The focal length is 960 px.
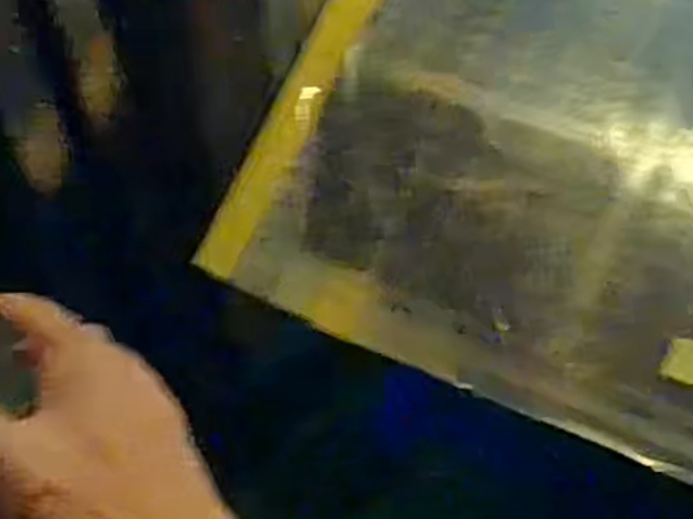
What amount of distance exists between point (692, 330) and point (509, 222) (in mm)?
111

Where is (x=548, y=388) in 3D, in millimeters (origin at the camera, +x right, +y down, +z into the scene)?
(105, 67, 497)

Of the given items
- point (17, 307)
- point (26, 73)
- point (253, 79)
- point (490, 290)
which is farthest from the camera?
point (253, 79)

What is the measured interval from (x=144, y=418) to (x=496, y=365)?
19.3 cm

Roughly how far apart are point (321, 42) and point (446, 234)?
149 mm

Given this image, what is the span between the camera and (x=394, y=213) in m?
0.547

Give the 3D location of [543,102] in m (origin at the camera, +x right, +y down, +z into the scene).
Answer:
(0.113, -0.090, 0.544)

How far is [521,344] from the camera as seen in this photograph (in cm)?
50.7

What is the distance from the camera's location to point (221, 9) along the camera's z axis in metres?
0.536

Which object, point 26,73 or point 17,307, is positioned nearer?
point 17,307

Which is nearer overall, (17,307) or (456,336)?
(17,307)

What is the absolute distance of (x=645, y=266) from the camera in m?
0.486

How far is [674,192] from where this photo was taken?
0.497 m

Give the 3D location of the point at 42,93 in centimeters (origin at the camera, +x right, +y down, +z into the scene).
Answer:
(-15.0, -8.3, 47.9)

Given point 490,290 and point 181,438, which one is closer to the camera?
point 181,438

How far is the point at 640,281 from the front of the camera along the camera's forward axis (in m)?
0.485

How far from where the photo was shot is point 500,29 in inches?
22.55

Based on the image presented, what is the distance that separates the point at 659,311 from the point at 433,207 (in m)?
0.137

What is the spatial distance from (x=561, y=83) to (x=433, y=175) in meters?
0.092

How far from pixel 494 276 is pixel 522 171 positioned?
6.1 cm

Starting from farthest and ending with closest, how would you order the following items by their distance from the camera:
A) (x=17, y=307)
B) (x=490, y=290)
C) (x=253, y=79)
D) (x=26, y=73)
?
(x=253, y=79)
(x=490, y=290)
(x=26, y=73)
(x=17, y=307)

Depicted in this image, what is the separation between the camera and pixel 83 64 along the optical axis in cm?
49.9

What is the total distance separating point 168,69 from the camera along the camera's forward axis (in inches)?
21.17
